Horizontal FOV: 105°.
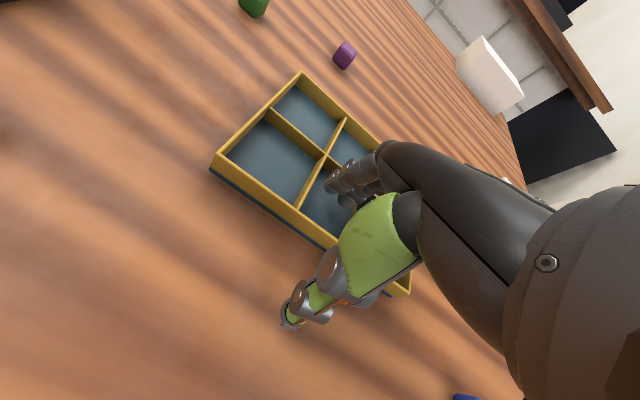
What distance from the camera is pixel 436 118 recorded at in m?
0.497

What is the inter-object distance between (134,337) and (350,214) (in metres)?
0.174

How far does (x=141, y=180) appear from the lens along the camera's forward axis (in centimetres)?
15.1

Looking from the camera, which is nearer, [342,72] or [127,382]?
[127,382]

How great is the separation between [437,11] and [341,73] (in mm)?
961

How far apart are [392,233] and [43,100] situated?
203 millimetres

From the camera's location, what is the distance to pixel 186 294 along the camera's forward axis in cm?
14.0

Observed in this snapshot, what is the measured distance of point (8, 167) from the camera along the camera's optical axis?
121 millimetres

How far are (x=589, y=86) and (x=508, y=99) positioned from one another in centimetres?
43.7

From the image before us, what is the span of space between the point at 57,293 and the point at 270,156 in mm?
147

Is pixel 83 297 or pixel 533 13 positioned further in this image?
pixel 533 13

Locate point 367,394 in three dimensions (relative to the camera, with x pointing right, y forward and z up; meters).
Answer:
(0.034, 0.177, -0.140)

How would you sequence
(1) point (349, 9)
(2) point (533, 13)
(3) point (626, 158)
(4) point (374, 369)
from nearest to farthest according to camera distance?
(4) point (374, 369)
(1) point (349, 9)
(2) point (533, 13)
(3) point (626, 158)

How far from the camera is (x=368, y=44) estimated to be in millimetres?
454

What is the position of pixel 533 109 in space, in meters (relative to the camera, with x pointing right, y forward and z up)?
(1.023, 1.177, 0.434)

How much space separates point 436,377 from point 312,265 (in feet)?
0.508

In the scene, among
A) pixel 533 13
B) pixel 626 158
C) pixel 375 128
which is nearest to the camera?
pixel 375 128

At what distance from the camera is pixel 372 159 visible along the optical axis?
142mm

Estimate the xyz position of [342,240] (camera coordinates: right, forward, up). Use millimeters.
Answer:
(9, 102, -17)

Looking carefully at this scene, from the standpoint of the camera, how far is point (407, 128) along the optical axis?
0.400 m

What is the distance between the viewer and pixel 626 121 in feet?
4.137

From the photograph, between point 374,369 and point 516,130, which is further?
point 516,130

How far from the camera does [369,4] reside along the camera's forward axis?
0.557 metres
